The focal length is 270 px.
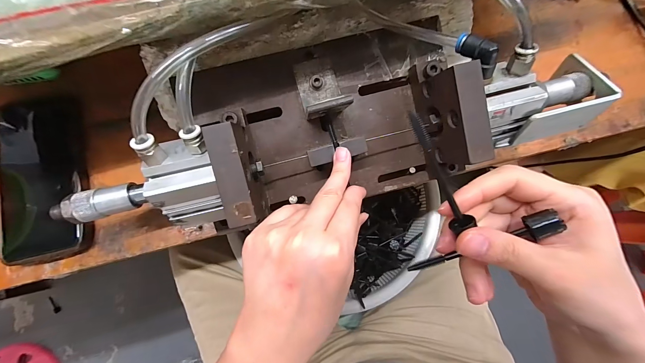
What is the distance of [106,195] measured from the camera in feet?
0.679

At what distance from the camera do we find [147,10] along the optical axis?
0.157 meters

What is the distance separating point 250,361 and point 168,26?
0.683ft

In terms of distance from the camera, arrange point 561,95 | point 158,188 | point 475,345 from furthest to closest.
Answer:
1. point 475,345
2. point 561,95
3. point 158,188

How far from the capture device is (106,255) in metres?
0.268

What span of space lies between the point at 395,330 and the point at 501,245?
0.313 m

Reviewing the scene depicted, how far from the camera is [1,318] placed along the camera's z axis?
3.327 feet

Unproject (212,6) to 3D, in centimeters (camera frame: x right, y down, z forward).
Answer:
(-6.6, -10.4, 16.2)

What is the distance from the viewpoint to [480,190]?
15.9 cm

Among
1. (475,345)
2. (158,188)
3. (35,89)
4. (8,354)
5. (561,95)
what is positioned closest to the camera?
(158,188)

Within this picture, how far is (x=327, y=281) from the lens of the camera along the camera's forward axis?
0.498 feet

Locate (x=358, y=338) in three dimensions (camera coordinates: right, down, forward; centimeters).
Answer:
(5.2, 22.5, 39.0)

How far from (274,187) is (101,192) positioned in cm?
13.3

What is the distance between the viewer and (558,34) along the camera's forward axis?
1.042ft

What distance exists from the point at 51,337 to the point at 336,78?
1.277m

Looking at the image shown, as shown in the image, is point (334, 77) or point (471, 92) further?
point (334, 77)

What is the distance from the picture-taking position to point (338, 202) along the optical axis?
0.617 ft

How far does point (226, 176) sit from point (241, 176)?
0.034 ft

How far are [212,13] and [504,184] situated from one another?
20.2 cm

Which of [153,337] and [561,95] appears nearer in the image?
[561,95]

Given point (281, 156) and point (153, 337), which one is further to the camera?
point (153, 337)

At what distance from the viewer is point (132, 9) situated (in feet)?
0.507

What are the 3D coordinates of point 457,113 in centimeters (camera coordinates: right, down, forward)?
(9.6, -4.9, 19.4)
